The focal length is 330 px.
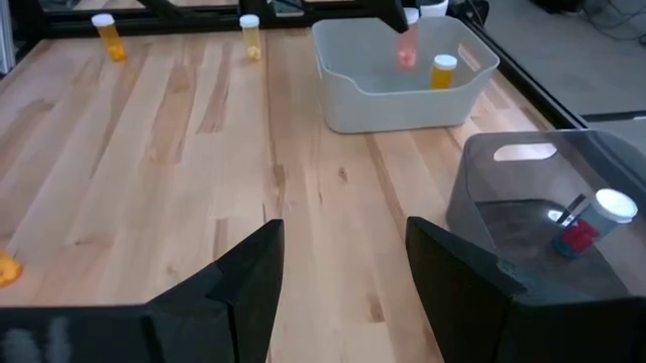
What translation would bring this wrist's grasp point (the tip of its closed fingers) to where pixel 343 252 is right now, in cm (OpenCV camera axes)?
(0.9, 4.3, 17.0)

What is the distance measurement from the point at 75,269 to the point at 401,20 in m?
0.37

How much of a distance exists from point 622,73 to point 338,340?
2.77m

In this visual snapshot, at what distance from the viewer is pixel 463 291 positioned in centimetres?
7.3

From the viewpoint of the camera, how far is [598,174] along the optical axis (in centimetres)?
27.7

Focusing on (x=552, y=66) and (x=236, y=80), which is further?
(x=552, y=66)

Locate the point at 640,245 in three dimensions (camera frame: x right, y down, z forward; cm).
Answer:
(28.0, 5.8, 28.6)

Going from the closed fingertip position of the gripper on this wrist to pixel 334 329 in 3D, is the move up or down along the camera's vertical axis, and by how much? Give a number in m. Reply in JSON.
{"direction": "down", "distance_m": 0.089}

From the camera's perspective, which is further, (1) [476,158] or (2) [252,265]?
(1) [476,158]

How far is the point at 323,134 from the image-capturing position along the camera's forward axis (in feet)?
1.26

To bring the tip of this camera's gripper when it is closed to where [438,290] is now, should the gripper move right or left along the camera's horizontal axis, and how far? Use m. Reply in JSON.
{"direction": "right", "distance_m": 0.020}

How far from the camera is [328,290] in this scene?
25.6 centimetres

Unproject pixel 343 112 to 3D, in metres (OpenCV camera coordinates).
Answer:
(0.025, -0.074, 0.361)

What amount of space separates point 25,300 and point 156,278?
0.10 metres

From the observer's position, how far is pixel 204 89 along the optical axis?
0.45 metres

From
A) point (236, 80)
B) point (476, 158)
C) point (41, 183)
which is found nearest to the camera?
point (476, 158)

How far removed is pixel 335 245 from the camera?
11.16 inches

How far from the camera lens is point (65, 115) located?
0.41 metres

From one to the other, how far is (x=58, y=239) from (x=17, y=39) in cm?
42.4

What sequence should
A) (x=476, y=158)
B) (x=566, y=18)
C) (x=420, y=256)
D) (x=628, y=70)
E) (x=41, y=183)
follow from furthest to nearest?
(x=566, y=18) → (x=628, y=70) → (x=41, y=183) → (x=476, y=158) → (x=420, y=256)

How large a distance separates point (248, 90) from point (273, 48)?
0.12 meters

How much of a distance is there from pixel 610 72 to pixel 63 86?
280.5cm

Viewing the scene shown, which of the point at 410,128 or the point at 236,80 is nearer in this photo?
the point at 410,128

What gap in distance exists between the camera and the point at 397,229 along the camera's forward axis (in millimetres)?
296

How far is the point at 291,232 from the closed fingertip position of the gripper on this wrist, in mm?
189

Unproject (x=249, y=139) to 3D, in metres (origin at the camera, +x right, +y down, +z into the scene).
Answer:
(-0.081, -0.046, 0.378)

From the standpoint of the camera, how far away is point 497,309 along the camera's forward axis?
6.2cm
